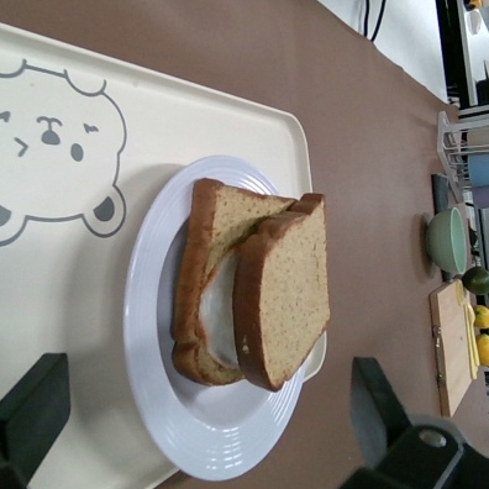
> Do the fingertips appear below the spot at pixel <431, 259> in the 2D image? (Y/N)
Y.
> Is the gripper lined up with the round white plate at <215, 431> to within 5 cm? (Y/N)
N
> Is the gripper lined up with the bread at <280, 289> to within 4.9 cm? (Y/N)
Y
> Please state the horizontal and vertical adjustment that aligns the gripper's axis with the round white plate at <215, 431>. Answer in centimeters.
It's 0.8 cm to the left and 10.7 cm down.
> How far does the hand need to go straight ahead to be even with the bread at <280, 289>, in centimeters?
Roughly 14.9 cm ahead of the tips.
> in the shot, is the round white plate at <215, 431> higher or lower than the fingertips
In the shot, the round white plate at <215, 431> appears lower than the fingertips.
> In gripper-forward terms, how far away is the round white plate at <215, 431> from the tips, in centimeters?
I'd say 15.0 cm.
